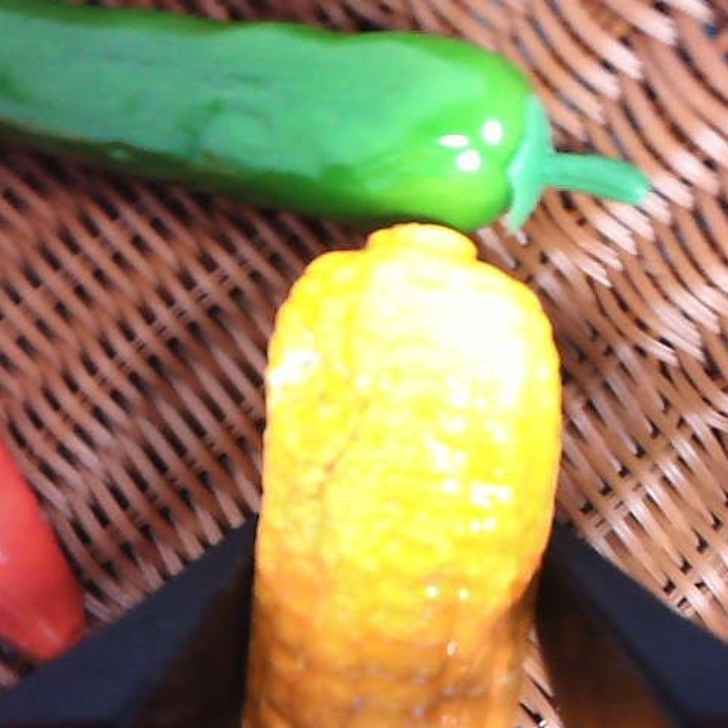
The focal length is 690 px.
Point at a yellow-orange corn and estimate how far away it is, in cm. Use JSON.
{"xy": [410, 486], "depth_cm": 8.6}
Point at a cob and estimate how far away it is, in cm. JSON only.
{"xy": [402, 554], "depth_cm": 8.6}
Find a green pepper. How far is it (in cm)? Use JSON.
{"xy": [237, 106], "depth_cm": 11.5}
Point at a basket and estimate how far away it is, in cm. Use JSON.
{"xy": [690, 381], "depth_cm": 13.9}
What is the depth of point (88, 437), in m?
0.14
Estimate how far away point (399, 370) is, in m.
0.09
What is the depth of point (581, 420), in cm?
14.2
